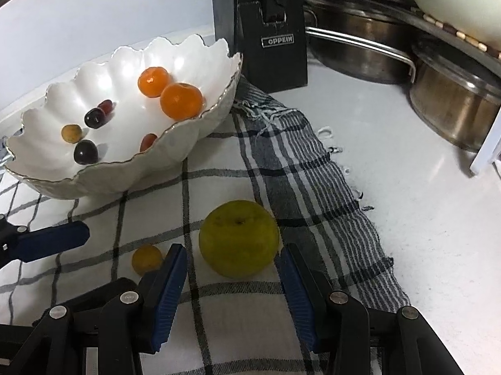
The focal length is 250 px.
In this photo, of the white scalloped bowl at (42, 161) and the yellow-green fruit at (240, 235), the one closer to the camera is the yellow-green fruit.
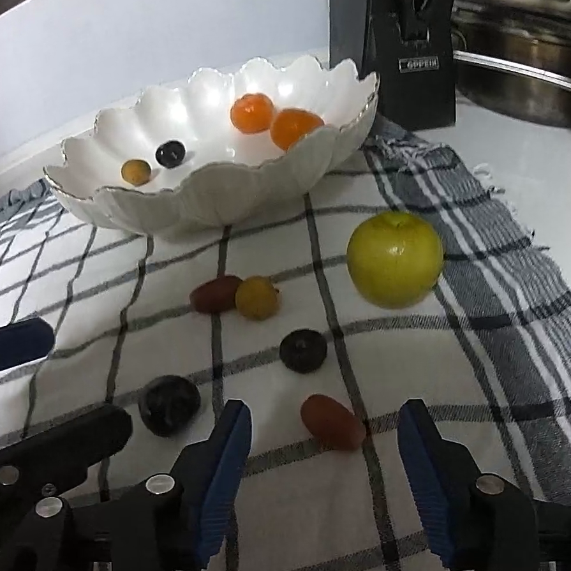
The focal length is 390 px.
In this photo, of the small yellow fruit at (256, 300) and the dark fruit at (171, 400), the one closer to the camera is the dark fruit.
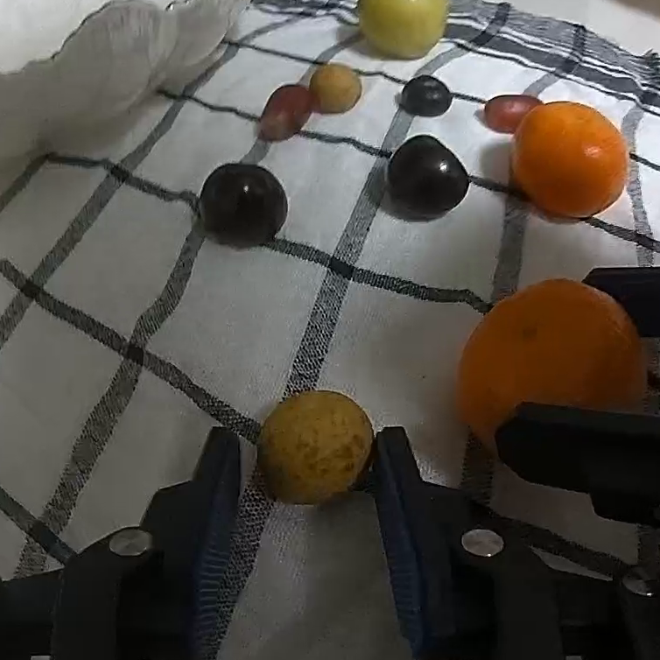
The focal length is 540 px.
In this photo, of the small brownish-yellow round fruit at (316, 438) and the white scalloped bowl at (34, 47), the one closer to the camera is the small brownish-yellow round fruit.
